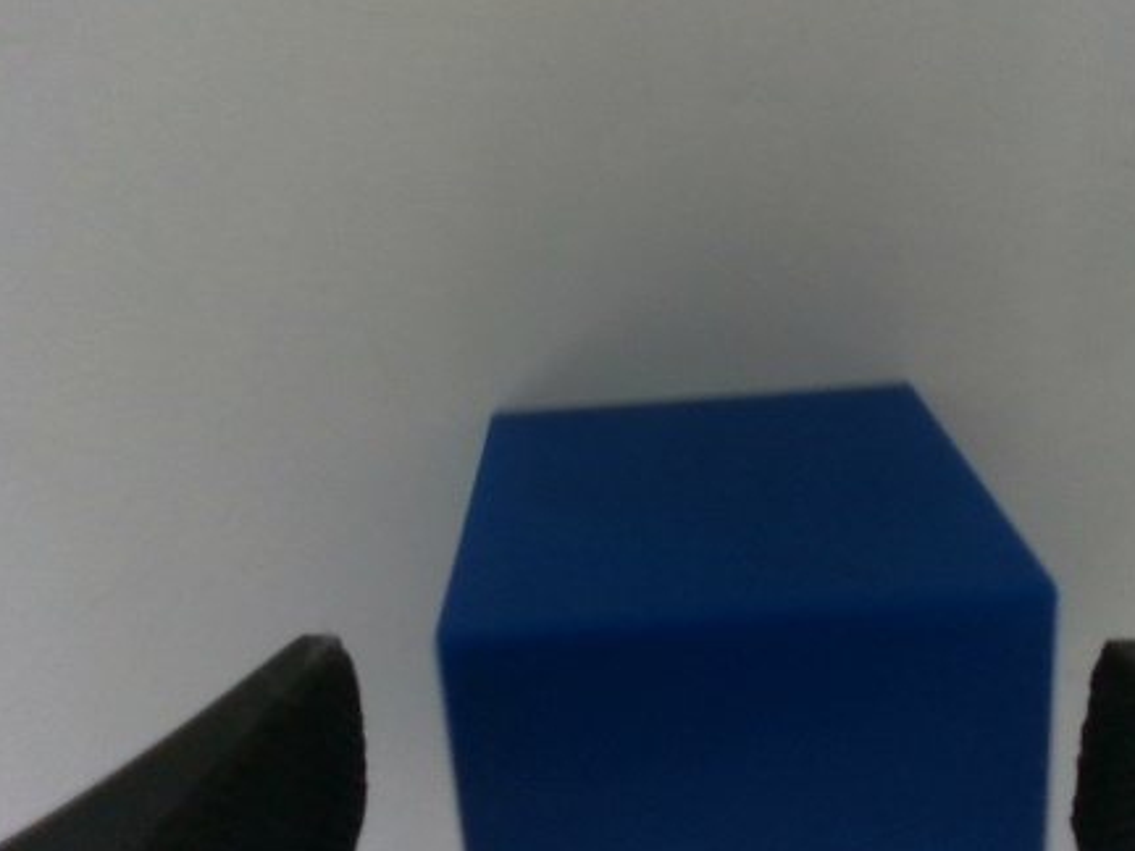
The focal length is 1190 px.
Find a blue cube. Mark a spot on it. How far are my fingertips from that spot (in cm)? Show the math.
Where the fingertips would meet: at (728, 721), depth ≈ 11.9 cm
Blue cube: at (747, 618), depth ≈ 10.8 cm
Forward = object depth - fingertip depth = 10.8 - 11.9 = -1.1 cm
Right of the fingertips ≈ 0.1 cm
Down from the fingertips ≈ -1.2 cm
Total distance = √(forward² + right² + down²) = √((-1.1)² + 0.1² + (-1.2)²) = 1.6 cm
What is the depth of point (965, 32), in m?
0.139
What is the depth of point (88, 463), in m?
0.155
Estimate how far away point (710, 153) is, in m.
0.143
